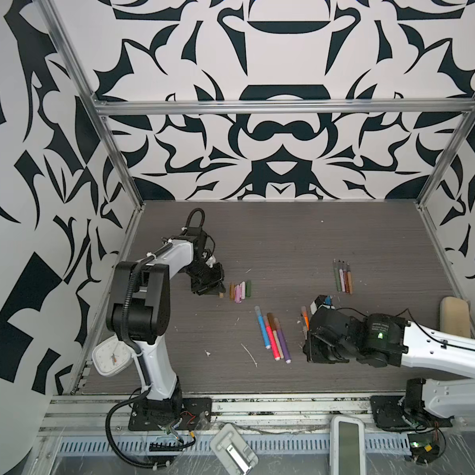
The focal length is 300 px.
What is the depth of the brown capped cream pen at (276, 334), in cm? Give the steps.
True size ≈ 13.4 cm
Opposite edges: (269, 312), (283, 357)
Size in pixels = √((283 − 269)² + (357 − 312)²) = 47 px
Distance from the camera = focal length × true size ÷ size in pixels = 300 × 13.4 ÷ 47 = 85.5 cm
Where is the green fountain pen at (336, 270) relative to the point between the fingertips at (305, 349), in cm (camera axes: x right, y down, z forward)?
13.9, -15.7, 27.8
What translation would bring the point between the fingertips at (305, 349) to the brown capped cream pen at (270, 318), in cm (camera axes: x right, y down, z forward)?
-8.3, -2.9, 16.8
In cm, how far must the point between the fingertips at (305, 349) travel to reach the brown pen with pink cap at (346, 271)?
36.0
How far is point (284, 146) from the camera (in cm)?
109.1
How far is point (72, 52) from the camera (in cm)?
82.5
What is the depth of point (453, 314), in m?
0.89
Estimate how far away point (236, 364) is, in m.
0.83
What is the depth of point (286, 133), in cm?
104.6
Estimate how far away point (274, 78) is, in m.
0.90
